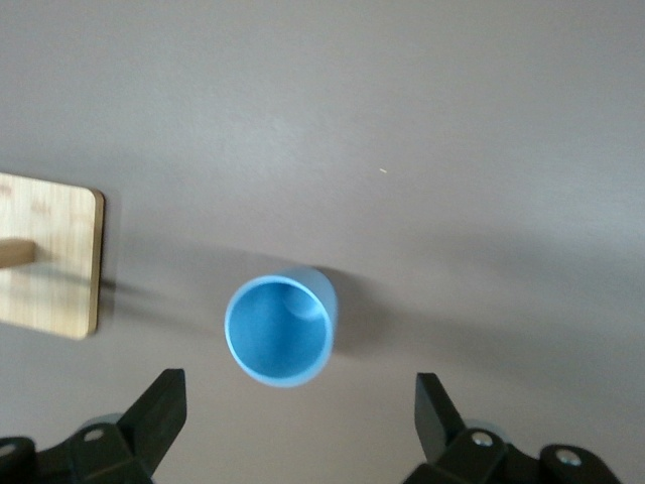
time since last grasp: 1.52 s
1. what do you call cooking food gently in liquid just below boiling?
simmering
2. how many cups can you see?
there's just one cup.
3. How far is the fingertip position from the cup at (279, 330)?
18.9 centimeters.
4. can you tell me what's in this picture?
a blue cup sits on a plain grey surface near a wooden board with a peg, with two black gripper fingers at the bottom edge.
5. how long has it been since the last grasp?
1.52 s
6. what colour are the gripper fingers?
the gripper fingers are black.
